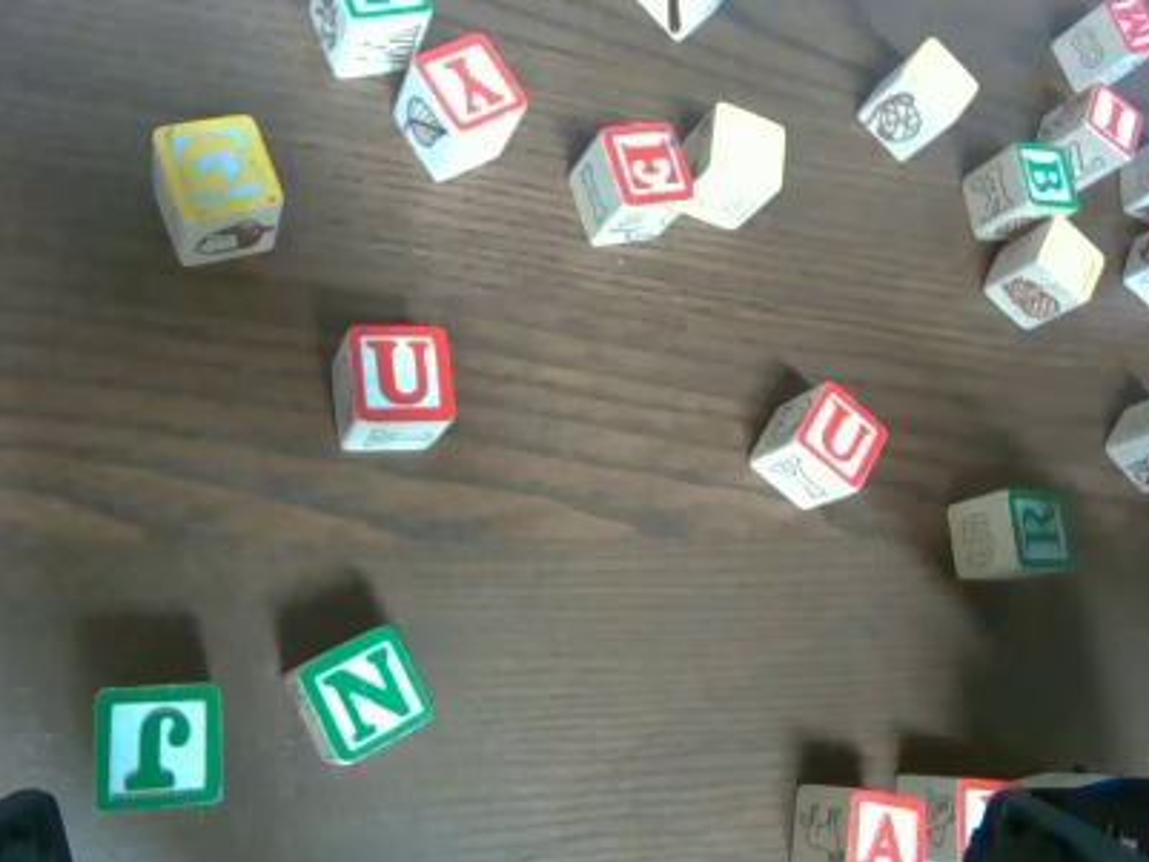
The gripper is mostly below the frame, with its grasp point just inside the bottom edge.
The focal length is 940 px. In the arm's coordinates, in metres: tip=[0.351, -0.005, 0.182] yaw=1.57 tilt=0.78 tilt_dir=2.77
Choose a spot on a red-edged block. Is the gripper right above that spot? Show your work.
Red-edged block: pixel (393, 367)
Spot straight below the gripper: (278, 793)
Offset right in the picture ≈ 0.020 m
Offset up in the picture ≈ 0.122 m
Picture right, in the arm's axes = (cos(yaw), sin(yaw)) = (cos(1.57), sin(1.57)) = (0.001, 1.000)
Picture up, in the arm's axes = (-sin(yaw), cos(yaw)) = (-1.000, 0.001)
Move = offset right × picture right + offset up × picture up = 0.020 × (0.001, 1.000) + 0.122 × (-1.000, 0.001) = (-0.122, 0.020) m
New position = tip + move = (0.351, -0.005) + (-0.122, 0.020) = (0.229, 0.015) m
Length of the move = √((-0.122)² + 0.020²) = 0.124 m
Lined up (within 0.02 m)? 0.124 ≥ 0.02, so no
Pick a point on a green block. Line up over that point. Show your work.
Green block: pixel (362, 691)
Spot straight below the gripper: (278, 793)
Offset right in the picture ≈ 0.016 m
Offset up in the picture ≈ 0.028 m
Picture right, in the arm's axes = (cos(yaw), sin(yaw)) = (cos(1.57), sin(1.57)) = (0.001, 1.000)
Picture up, in the arm's axes = (-sin(yaw), cos(yaw)) = (-1.000, 0.001)
Move = offset right × picture right + offset up × picture up = 0.016 × (0.001, 1.000) + 0.028 × (-1.000, 0.001) = (-0.028, 0.016) m
New position = tip + move = (0.351, -0.005) + (-0.028, 0.016) = (0.323, 0.011) m
Length of the move = √((-0.028)² + 0.016²) = 0.032 m
Lined up before moving (within 0.02 m)? 0.032 ≥ 0.02, so no
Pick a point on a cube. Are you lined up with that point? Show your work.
Cube: pixel (213, 170)
Spot straight below the gripper: (278, 793)
Offset right in the picture ≈ -0.037 m
Offset up in the picture ≈ 0.174 m
Picture right, in the arm's axes = (cos(yaw), sin(yaw)) = (cos(1.57), sin(1.57)) = (0.001, 1.000)
Picture up, in the arm's axes = (-sin(yaw), cos(yaw)) = (-1.000, 0.001)
Move = offset right × picture right + offset up × picture up = -0.037 × (0.001, 1.000) + 0.174 × (-1.000, 0.001) = (-0.174, -0.037) m
New position = tip + move = (0.351, -0.005) + (-0.174, -0.037) = (0.177, -0.042) m
Length of the move = √((-0.174)² + (-0.037)²) = 0.178 m
Lined up (within 0.02 m)? 0.178 ≥ 0.02, so no
